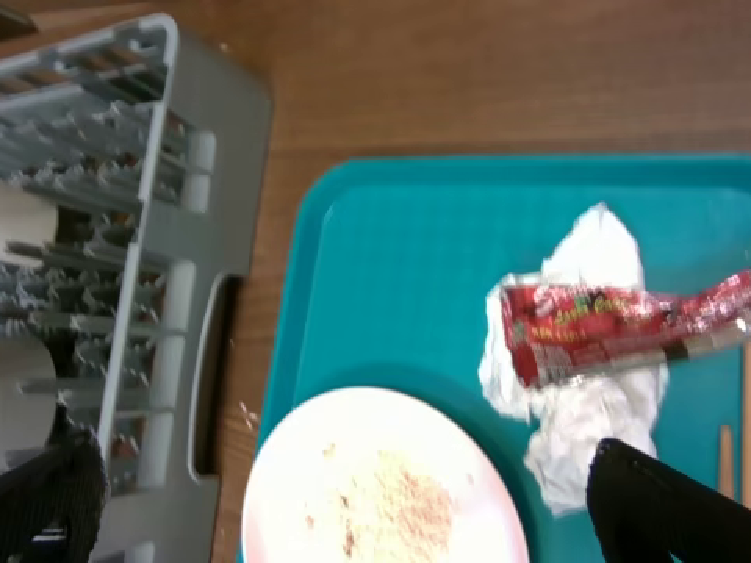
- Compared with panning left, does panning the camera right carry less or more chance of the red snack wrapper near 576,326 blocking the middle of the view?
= more
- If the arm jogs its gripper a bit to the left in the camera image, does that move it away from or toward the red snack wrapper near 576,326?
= away from
